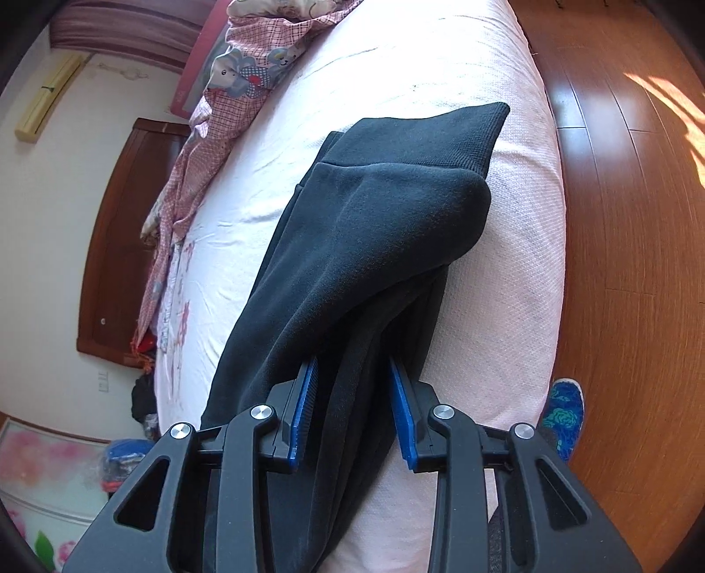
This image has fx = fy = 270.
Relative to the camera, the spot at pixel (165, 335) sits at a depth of 0.856 meters.
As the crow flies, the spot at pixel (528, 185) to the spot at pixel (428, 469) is 0.140 meters.
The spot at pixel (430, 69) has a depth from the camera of 0.143 meters.
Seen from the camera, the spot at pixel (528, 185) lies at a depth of 0.115 meters.
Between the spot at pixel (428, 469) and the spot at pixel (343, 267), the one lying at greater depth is the spot at pixel (343, 267).
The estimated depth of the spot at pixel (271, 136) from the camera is 0.325 meters.
